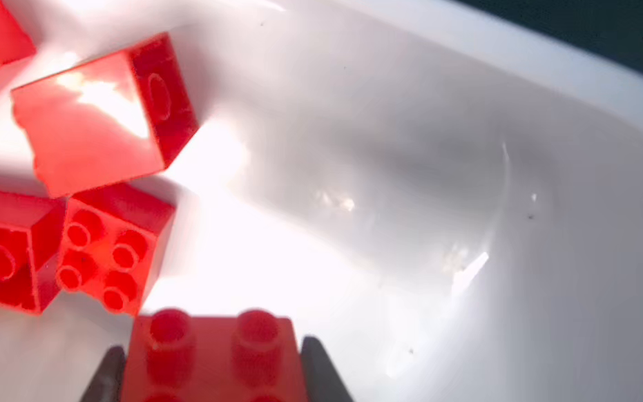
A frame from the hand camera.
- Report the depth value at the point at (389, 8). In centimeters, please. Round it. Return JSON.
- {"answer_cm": 7}
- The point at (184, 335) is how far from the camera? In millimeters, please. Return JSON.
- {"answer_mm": 86}
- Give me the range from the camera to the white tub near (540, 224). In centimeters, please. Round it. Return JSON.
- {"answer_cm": 15}
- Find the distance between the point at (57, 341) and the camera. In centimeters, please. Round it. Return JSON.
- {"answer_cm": 16}
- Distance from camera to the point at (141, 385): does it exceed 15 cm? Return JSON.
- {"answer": false}
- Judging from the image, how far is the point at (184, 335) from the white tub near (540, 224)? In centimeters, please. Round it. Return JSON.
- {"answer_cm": 10}
